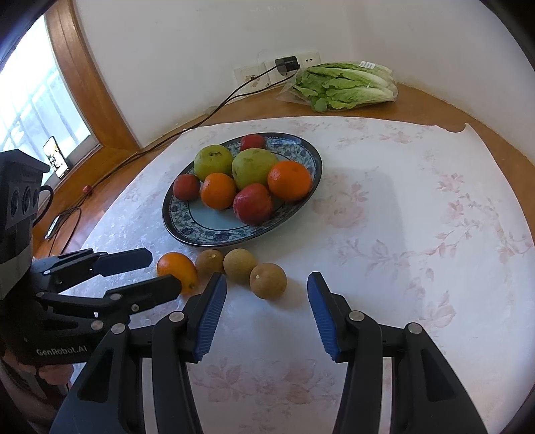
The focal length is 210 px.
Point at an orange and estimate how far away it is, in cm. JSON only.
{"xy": [288, 178], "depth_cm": 15.7}
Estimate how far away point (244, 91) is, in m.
0.49
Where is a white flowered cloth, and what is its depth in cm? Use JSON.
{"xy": [413, 225], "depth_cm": 13.9}
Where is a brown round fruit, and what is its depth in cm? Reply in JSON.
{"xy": [268, 280], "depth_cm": 12.4}
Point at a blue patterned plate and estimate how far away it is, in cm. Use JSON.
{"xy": [197, 225], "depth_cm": 19.3}
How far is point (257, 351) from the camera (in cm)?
11.5
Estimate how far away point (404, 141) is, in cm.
20.8
